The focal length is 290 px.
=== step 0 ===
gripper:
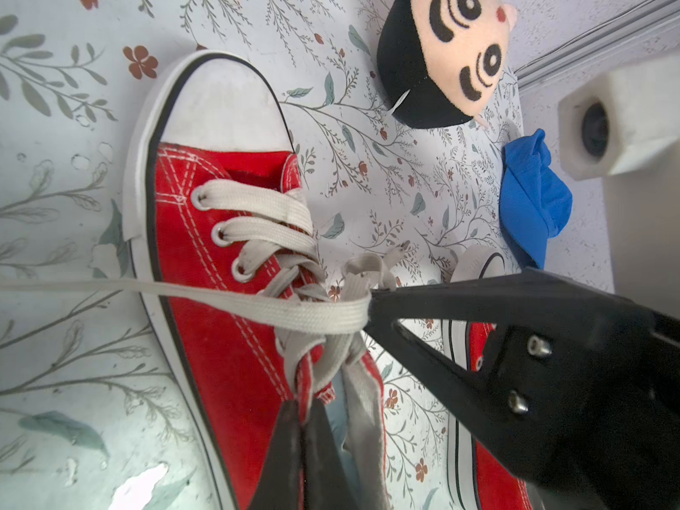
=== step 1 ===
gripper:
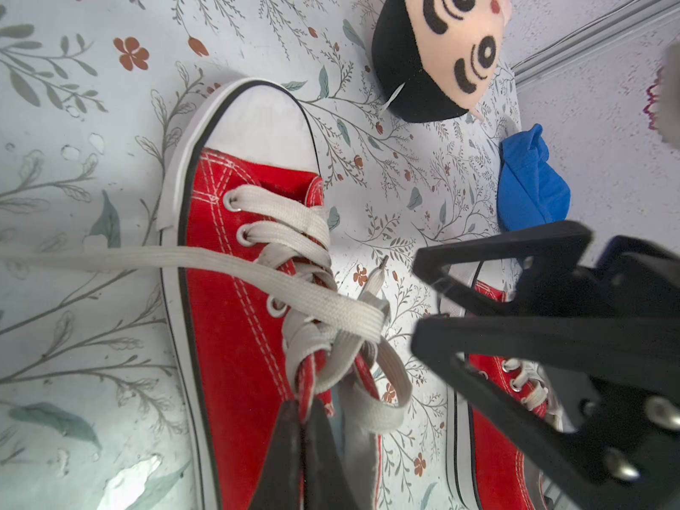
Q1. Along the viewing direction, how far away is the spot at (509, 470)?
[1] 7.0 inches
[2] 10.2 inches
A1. [2]

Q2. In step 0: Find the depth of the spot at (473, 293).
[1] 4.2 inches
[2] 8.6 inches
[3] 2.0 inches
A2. [1]

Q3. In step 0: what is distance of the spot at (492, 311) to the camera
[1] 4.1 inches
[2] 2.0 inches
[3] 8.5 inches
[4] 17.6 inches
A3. [1]

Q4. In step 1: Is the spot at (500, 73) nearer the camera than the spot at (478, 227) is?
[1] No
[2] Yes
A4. [1]

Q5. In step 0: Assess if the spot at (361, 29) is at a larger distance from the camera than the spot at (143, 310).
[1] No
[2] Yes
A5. [2]

